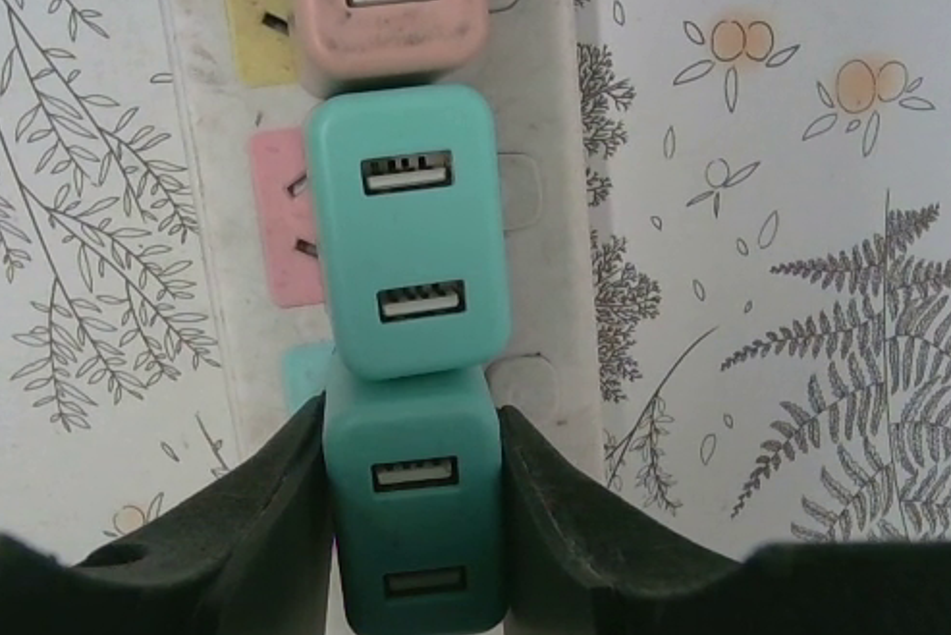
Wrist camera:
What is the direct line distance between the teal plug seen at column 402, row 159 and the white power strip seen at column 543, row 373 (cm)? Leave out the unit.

7.4

